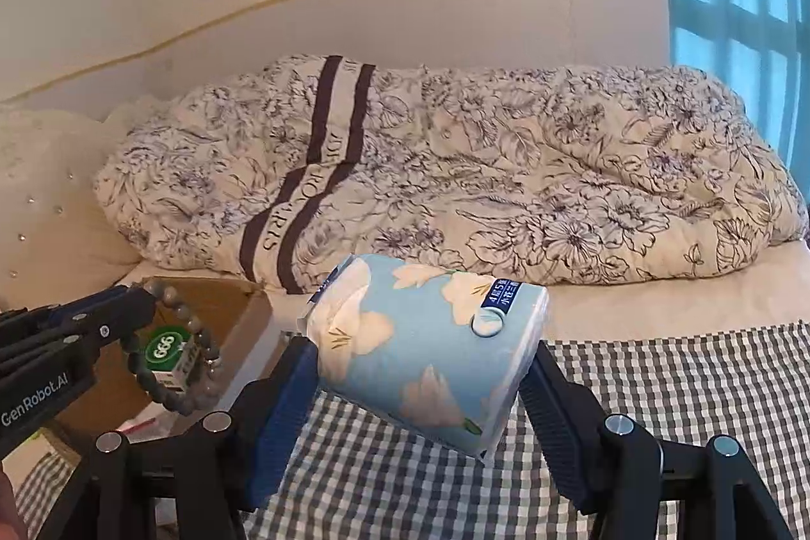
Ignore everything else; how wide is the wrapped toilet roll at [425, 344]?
approx. 4.8 cm
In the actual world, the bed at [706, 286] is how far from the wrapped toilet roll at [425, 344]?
approx. 58.0 cm
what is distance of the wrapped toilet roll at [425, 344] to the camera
approx. 10.4 cm
